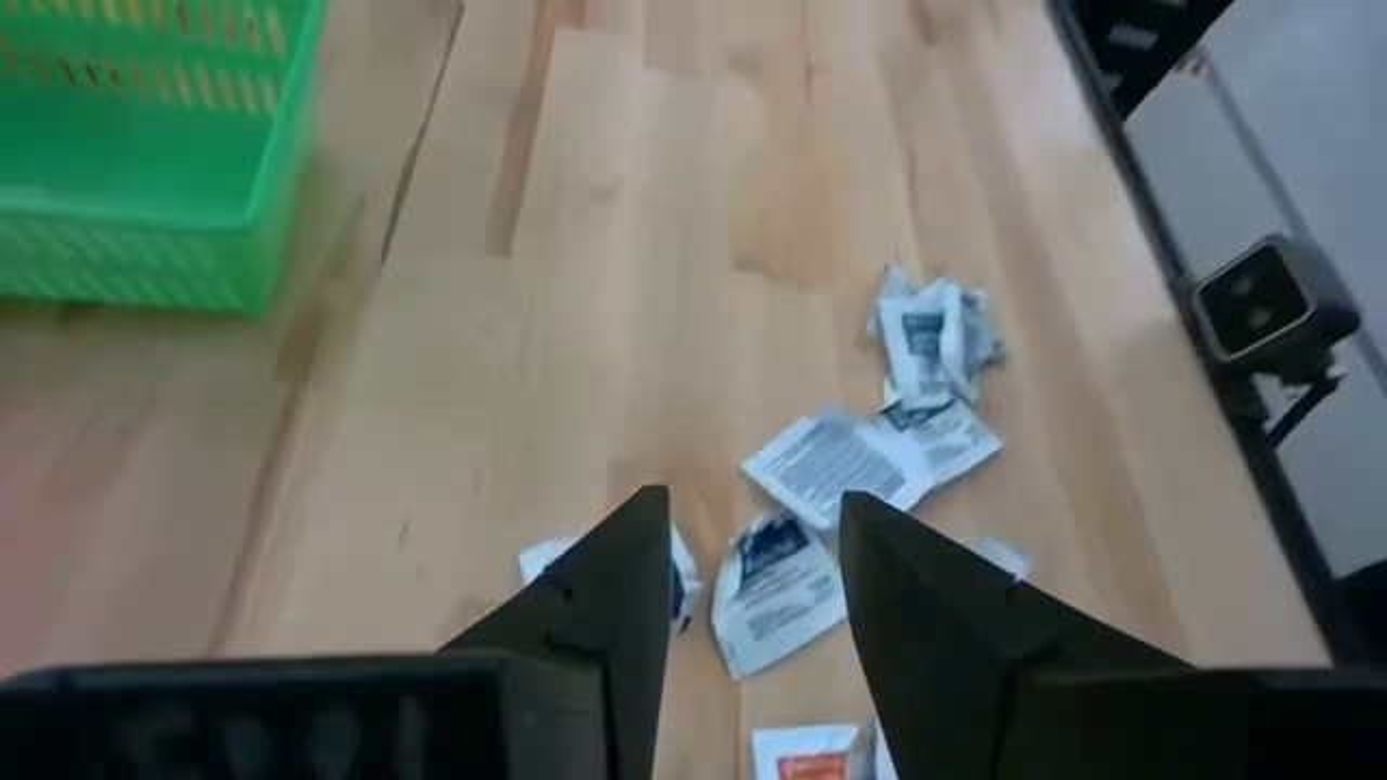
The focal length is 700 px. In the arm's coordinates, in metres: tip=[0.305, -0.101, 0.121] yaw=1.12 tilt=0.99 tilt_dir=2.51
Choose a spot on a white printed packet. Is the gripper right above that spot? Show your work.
White printed packet: pixel (690, 586)
Spot straight below the gripper: (630, 687)
Offset right in the image ≈ 0.016 m
Offset up in the image ≈ 0.030 m
Image right, in the arm's axes = (cos(yaw), sin(yaw)) = (cos(1.12), sin(1.12)) = (0.436, 0.900)
Image up, in the arm's axes = (-sin(yaw), cos(yaw)) = (-0.900, 0.436)
Move = offset right × image right + offset up × image up = 0.016 × (0.436, 0.900) + 0.030 × (-0.900, 0.436) = (-0.020, 0.027) m
New position = tip + move = (0.305, -0.101) + (-0.020, 0.027) = (0.285, -0.074) m
Distance to move = √((-0.020)² + 0.027²) = 0.034 m
Lined up (within 0.02 m)? 0.034 ≥ 0.02, so no
